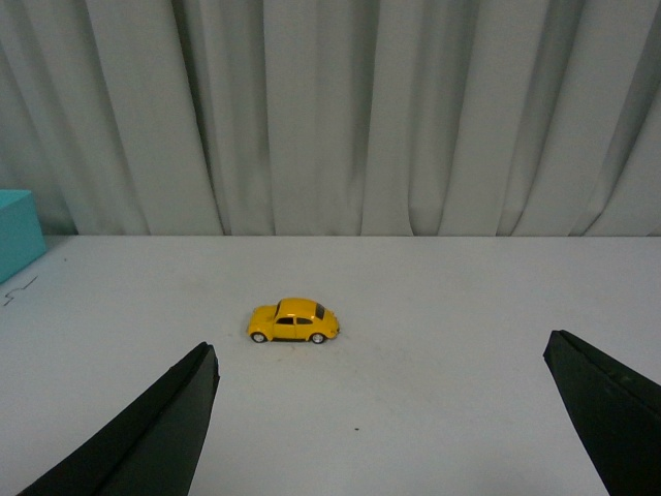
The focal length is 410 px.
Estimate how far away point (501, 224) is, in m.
0.671
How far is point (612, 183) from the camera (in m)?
0.620
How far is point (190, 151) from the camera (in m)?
0.594
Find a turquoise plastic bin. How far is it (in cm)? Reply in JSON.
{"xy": [19, 202], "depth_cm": 58.3}
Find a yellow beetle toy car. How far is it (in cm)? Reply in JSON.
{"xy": [300, 319], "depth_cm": 43.8}
